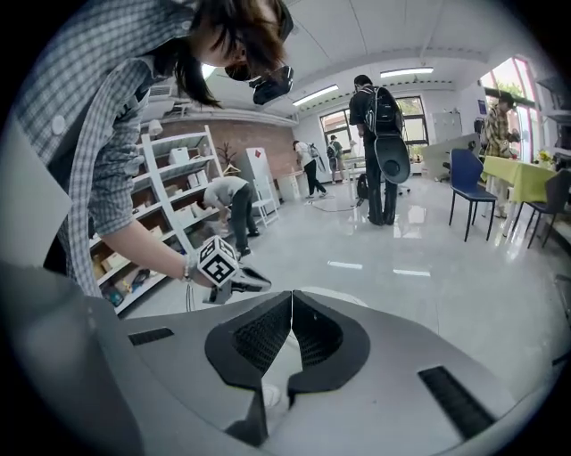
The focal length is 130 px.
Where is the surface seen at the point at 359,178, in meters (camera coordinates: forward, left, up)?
(2.358, -1.322, 0.961)

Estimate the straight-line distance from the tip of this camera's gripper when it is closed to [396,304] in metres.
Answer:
0.920

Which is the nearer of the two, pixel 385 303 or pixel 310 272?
pixel 385 303

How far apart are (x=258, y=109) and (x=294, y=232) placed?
3.565 metres

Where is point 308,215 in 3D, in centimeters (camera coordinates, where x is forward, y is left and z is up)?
(243.2, -30.7, 24.0)

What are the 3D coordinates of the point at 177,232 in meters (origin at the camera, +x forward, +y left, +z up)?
(1.528, 1.566, -0.064)

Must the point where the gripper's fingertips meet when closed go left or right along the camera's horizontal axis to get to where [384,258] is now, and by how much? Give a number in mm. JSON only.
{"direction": "right", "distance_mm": 792}

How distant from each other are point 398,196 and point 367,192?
23.79 inches

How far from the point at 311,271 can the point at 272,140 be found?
4.177 metres

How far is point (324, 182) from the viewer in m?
4.971

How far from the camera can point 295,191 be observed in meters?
3.897

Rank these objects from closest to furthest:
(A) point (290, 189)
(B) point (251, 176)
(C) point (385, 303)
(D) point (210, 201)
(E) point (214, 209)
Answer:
(C) point (385, 303), (D) point (210, 201), (E) point (214, 209), (B) point (251, 176), (A) point (290, 189)

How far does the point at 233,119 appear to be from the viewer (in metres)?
2.678

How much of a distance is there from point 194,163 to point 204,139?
0.602 m

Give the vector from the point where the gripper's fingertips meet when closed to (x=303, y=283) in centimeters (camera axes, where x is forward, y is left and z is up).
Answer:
(91.4, -10.5, -38.6)

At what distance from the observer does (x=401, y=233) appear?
3.907 ft

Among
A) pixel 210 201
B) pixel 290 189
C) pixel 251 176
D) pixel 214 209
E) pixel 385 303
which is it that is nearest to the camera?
pixel 385 303

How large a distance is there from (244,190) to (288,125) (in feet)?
13.866

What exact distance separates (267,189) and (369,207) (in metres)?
2.038

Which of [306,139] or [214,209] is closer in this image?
[214,209]

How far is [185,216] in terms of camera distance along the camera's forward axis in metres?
1.624

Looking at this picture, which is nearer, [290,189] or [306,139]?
[290,189]

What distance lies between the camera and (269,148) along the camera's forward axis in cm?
371.1

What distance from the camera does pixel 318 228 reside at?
1.833 metres

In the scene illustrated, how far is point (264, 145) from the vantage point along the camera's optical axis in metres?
3.553

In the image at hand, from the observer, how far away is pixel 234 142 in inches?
110.06

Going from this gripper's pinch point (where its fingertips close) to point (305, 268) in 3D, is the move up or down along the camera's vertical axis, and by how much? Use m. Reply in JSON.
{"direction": "down", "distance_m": 0.309}
